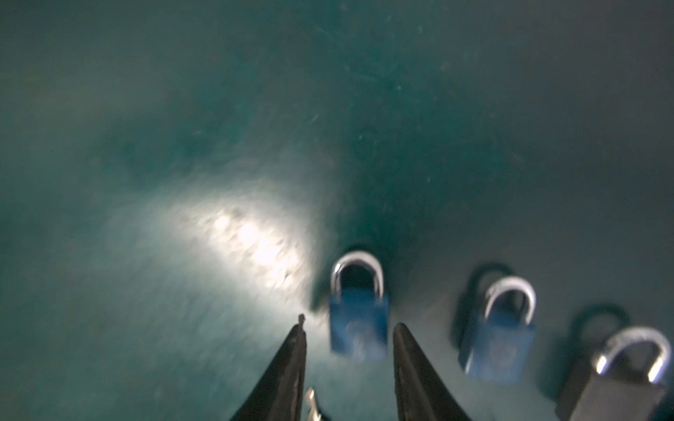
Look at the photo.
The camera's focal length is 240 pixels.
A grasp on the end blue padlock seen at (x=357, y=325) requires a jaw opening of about 2.4 cm.
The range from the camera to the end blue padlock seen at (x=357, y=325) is 9.3 cm.
